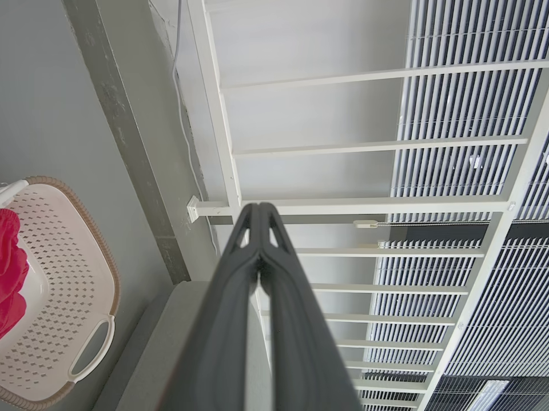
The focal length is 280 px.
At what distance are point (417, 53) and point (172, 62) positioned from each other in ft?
2.332

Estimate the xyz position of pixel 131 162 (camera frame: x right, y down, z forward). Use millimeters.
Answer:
(-385, -115, 715)

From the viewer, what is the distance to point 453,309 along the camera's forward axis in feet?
4.021

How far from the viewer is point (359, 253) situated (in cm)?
104.2

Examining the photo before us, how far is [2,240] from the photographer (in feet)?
1.035

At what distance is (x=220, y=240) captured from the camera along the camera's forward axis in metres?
1.295

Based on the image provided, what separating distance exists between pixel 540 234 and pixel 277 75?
111.2 centimetres

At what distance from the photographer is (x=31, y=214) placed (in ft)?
1.327

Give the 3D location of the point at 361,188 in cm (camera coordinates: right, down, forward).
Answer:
(34.7, -6.9, 116.4)

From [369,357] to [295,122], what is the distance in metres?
1.192

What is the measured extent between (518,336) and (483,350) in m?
0.164

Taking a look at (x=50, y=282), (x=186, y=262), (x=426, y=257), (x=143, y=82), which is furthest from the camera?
(x=426, y=257)

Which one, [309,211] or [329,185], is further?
[329,185]

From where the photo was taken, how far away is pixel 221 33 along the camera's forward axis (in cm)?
87.0

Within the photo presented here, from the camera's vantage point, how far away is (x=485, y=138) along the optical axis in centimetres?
79.7

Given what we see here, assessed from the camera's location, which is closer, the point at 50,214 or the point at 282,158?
the point at 50,214

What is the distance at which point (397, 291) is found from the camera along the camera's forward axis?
1153 millimetres

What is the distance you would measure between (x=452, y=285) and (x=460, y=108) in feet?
2.359

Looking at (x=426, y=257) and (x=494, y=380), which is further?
(x=494, y=380)

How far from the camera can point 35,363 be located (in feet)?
1.273

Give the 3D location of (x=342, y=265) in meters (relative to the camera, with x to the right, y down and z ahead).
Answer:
(0.286, 0.254, 1.232)

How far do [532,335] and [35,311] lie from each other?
1.877m

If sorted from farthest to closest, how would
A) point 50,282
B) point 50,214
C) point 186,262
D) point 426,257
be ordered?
point 426,257, point 186,262, point 50,282, point 50,214
